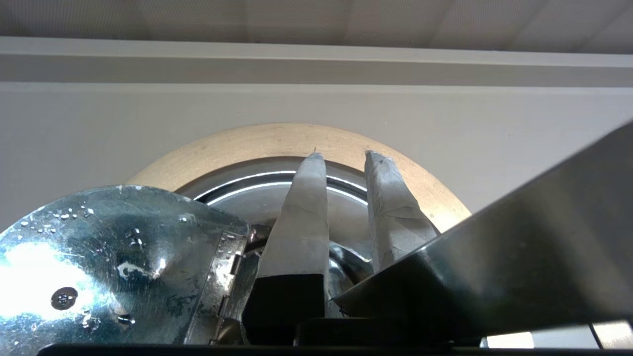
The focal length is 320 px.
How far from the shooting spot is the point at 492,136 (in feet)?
0.91

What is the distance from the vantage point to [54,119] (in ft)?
0.80

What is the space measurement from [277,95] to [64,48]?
0.493ft

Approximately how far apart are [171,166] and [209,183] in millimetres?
28

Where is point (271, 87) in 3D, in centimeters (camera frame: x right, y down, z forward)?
(-3.9, -8.0, 27.1)

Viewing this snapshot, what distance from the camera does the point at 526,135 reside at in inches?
11.05

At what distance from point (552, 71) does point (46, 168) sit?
418mm

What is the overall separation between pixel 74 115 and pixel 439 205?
0.29m

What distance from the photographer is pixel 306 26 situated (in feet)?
0.81

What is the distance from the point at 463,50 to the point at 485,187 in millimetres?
117

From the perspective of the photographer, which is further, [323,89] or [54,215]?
[323,89]

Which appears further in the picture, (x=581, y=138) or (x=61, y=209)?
(x=581, y=138)

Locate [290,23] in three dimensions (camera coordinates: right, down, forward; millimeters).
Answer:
(-20, -121, 244)

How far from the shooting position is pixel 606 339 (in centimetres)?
21.1

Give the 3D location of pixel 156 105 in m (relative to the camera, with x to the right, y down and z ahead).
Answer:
(-0.128, -0.062, 0.255)

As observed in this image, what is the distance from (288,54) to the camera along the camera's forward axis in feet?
0.82

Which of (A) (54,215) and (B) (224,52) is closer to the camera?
(A) (54,215)

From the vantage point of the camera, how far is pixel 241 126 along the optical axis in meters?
0.24

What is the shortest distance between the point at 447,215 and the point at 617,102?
0.745 ft

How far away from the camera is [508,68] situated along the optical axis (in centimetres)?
27.6

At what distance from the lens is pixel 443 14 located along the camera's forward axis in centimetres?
24.3
